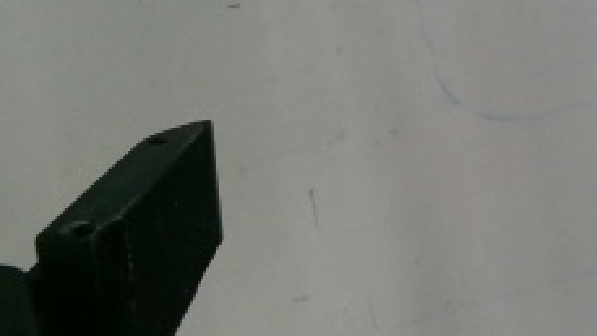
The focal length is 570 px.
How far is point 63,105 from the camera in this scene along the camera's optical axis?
24.9cm

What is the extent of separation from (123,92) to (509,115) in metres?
0.16

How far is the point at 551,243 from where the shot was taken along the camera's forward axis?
0.23 meters

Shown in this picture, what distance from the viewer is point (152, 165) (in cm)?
8.6

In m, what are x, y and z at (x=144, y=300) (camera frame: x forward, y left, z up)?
(0.077, 0.019, -0.017)

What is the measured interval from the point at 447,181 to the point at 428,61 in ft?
0.17

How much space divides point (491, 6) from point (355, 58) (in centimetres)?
6.2

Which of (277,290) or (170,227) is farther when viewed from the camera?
(277,290)

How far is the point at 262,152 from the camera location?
243mm

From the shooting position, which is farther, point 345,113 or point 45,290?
point 345,113

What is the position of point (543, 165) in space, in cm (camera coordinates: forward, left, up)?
(23.2, -10.5, 0.1)

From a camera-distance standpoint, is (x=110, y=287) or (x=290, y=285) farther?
(x=290, y=285)

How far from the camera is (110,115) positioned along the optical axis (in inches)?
9.75

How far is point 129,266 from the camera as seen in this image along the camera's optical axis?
7.3 centimetres

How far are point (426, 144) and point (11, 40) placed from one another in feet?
0.59

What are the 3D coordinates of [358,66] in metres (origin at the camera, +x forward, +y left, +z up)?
(0.236, -0.026, 0.043)

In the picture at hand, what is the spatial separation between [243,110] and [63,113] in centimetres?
7.5

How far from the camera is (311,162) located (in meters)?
0.24

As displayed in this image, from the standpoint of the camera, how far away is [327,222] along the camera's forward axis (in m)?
0.24

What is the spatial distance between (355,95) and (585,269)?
4.88 inches

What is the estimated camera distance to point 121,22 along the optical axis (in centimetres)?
24.4
